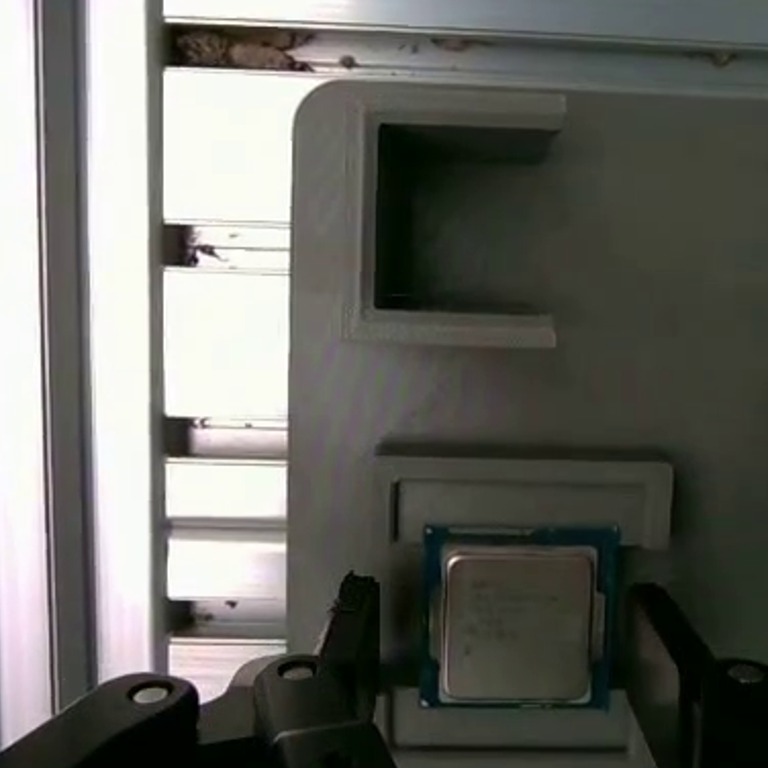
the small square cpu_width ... 3.6 centimeters.
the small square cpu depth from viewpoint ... 15.4 centimeters.
